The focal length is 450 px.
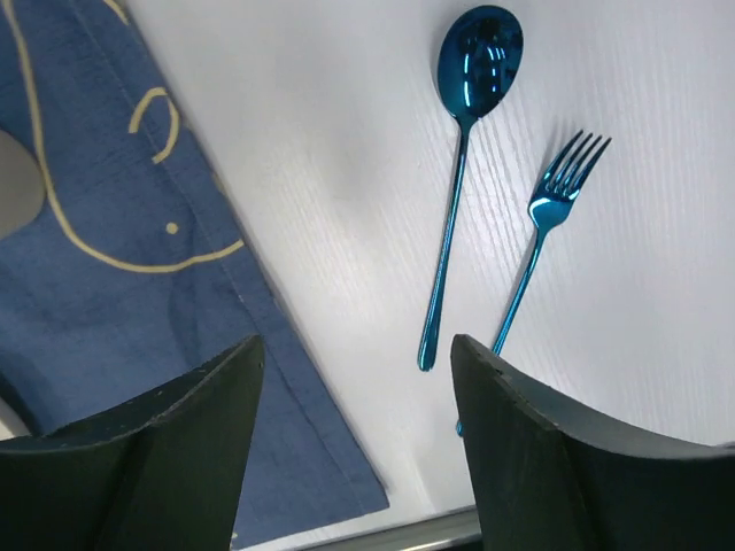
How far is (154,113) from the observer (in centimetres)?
23.8

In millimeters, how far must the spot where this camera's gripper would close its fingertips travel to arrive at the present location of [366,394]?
172

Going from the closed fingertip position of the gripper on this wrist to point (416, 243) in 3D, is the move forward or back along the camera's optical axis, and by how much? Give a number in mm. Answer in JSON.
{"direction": "forward", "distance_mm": 119}

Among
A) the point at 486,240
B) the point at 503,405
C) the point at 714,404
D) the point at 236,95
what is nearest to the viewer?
the point at 503,405

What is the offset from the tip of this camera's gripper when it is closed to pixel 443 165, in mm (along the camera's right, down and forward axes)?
(46, -83, 101)

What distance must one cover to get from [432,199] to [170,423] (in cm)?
20.6

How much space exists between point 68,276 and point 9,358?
0.08 meters

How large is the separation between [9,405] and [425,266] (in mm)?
307

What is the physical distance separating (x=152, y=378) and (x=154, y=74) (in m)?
0.19

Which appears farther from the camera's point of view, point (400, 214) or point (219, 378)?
point (400, 214)

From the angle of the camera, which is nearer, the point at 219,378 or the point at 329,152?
the point at 219,378

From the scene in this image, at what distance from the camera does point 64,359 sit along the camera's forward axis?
0.30 meters

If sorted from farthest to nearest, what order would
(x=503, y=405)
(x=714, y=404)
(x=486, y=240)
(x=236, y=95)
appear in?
(x=714, y=404), (x=486, y=240), (x=236, y=95), (x=503, y=405)

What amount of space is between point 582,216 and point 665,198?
47 millimetres

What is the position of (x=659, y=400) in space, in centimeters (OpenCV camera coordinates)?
(20.5, 8.5, 31.2)

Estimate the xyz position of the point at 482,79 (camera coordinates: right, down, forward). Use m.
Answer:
(0.057, -0.098, 0.220)

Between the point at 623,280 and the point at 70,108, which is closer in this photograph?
the point at 70,108

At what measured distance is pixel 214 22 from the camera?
223 mm

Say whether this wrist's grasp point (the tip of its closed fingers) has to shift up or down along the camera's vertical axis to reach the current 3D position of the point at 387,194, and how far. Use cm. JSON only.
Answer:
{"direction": "up", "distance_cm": 6.8}

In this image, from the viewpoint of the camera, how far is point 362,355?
0.979 feet

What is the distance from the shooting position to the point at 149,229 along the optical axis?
0.26 metres

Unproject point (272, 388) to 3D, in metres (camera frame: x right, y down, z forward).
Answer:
(-0.064, 0.074, 0.304)

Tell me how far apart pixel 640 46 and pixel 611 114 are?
0.03 m

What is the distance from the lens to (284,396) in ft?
1.01

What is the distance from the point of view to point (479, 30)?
21.0 centimetres

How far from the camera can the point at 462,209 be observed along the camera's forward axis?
259mm

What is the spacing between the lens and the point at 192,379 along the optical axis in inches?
4.01
